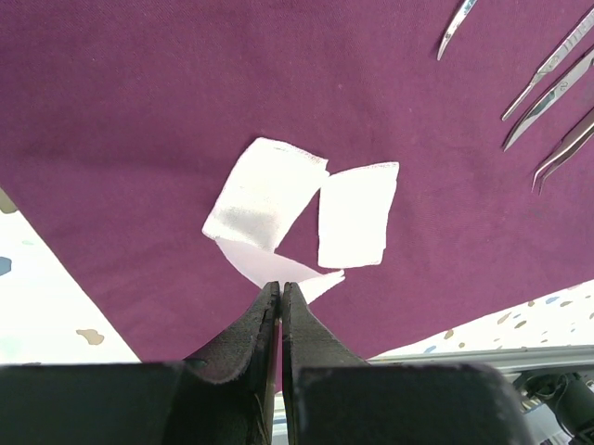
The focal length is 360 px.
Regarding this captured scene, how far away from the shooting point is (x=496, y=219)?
0.271 m

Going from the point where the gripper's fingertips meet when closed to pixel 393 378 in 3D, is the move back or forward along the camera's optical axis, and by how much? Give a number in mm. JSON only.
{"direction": "back", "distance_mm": 115}

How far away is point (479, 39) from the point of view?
0.588ft

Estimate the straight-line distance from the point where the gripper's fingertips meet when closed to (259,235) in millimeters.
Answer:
69

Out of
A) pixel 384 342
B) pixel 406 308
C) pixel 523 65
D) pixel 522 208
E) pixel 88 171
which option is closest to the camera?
pixel 88 171

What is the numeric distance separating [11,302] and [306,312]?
7.34 inches

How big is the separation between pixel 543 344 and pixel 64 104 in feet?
1.820

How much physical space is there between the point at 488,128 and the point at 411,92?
0.063 m

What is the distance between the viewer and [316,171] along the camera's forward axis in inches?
7.74

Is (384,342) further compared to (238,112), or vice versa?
(384,342)

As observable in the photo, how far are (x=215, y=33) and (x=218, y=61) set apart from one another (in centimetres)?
1.1

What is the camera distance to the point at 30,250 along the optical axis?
18.2 cm

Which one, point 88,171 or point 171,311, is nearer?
point 88,171

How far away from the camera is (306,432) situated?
0.099ft

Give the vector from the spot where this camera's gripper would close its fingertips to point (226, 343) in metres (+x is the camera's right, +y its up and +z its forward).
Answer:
(-0.010, -0.003, -0.064)

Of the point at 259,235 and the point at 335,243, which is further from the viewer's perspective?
the point at 335,243

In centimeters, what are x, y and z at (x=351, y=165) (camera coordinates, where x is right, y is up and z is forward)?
(2.7, 3.4, 20.5)

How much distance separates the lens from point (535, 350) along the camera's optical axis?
469mm

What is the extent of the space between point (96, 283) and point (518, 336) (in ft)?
1.455

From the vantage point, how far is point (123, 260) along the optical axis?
196 mm

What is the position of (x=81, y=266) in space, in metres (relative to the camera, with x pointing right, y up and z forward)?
(-0.117, -0.022, 0.190)

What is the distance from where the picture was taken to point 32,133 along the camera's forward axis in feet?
0.483

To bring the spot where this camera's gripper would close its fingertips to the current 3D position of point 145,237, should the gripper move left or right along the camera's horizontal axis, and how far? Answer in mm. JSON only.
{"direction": "left", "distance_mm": 76}

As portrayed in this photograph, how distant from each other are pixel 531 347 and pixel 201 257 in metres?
0.447

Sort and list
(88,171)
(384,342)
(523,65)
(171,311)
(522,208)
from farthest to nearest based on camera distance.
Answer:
1. (384,342)
2. (522,208)
3. (171,311)
4. (523,65)
5. (88,171)

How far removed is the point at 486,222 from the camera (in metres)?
0.269

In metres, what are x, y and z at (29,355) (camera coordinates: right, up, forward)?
(-0.172, -0.082, 0.225)
